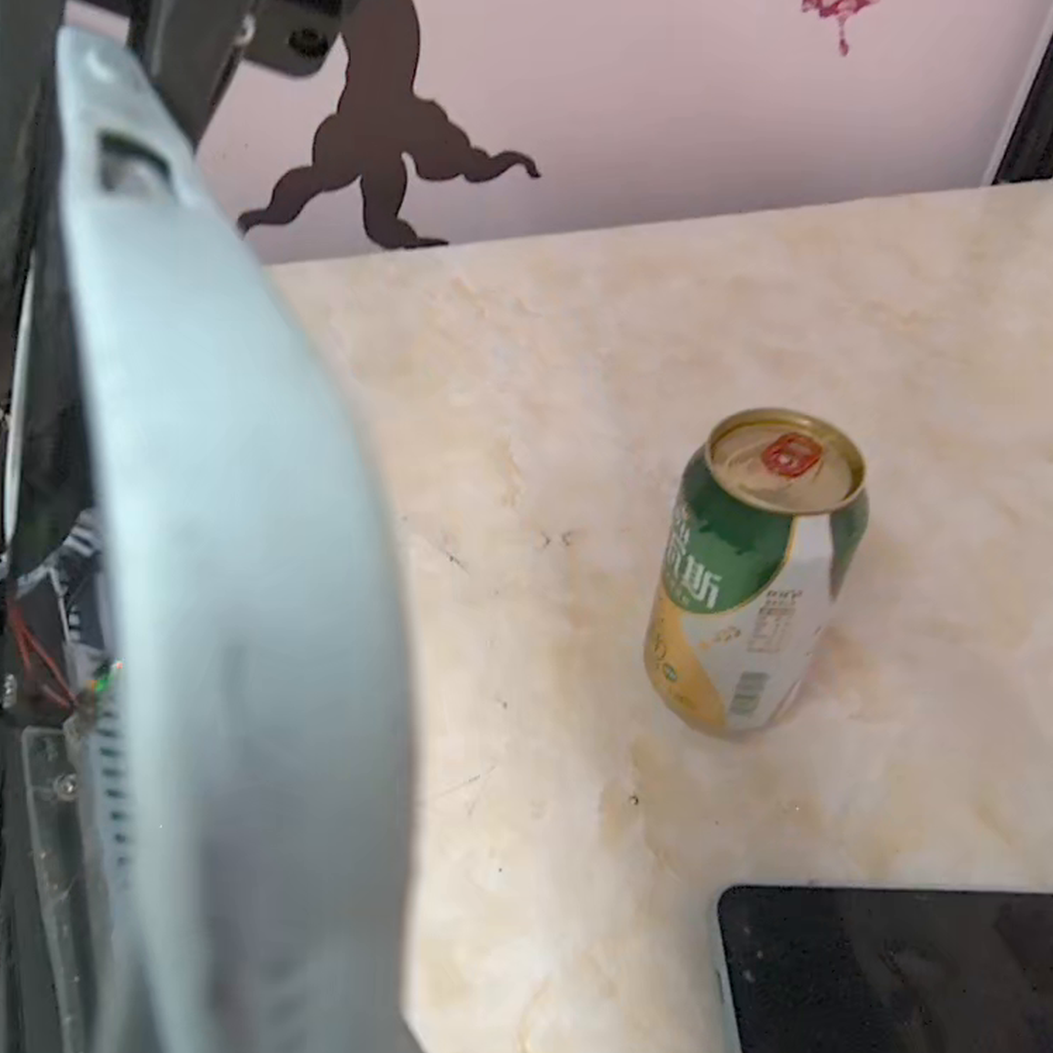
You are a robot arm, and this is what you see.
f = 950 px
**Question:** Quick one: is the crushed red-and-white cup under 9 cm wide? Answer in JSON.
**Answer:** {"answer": null}

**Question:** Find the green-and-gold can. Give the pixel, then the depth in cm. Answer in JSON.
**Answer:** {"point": [755, 575], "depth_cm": 33.0}

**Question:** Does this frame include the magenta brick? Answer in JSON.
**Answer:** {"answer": false}

